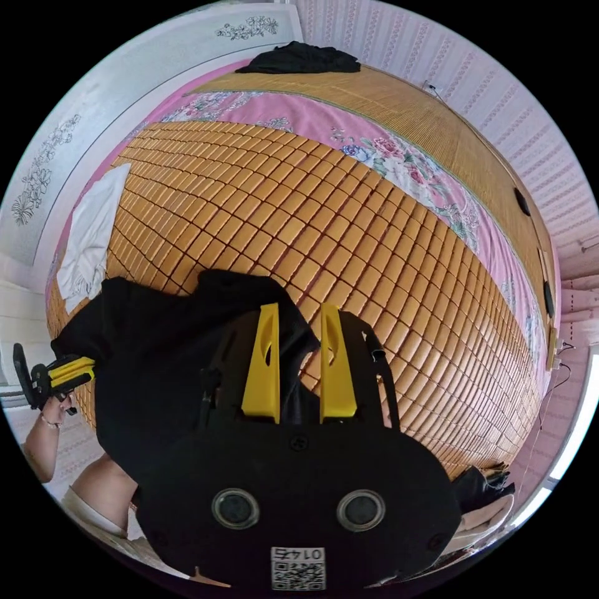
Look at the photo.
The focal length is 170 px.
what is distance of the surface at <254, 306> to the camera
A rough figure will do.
201mm
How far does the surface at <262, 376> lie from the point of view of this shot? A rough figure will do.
70mm
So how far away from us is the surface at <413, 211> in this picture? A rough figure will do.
223mm
